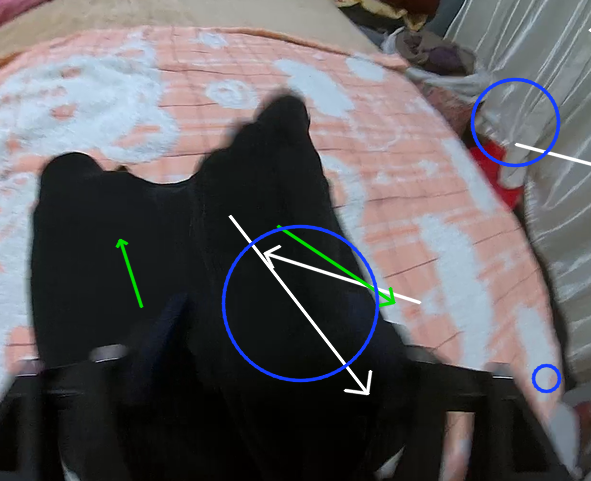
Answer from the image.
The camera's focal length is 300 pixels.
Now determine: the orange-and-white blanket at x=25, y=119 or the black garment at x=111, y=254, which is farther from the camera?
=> orange-and-white blanket
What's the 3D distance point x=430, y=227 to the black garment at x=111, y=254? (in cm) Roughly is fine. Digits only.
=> 30
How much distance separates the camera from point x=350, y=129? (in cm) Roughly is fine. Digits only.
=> 34
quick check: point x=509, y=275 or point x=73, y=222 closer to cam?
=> point x=73, y=222
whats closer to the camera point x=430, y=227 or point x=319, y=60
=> point x=430, y=227
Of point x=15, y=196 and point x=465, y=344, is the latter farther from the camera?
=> Yes.
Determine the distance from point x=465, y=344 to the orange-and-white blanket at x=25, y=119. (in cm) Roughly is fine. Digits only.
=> 50
